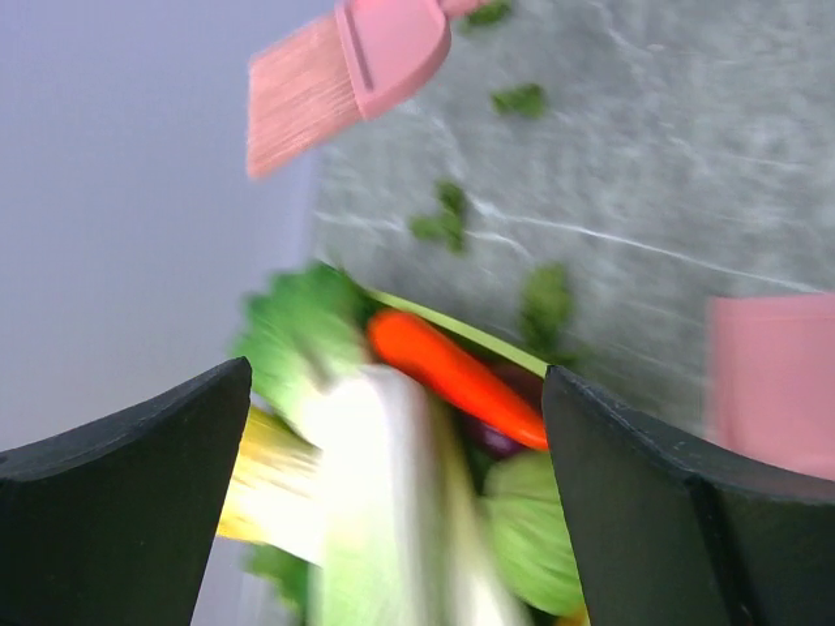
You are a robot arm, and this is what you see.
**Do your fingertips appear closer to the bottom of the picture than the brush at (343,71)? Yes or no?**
Yes

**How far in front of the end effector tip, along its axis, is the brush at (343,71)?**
16.7 centimetres

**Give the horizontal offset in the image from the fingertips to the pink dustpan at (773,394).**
22.0 centimetres to the right

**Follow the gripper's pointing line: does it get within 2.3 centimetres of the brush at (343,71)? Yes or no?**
No

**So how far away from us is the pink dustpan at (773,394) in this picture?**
30.4 centimetres

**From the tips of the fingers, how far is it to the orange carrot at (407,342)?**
22.6 centimetres

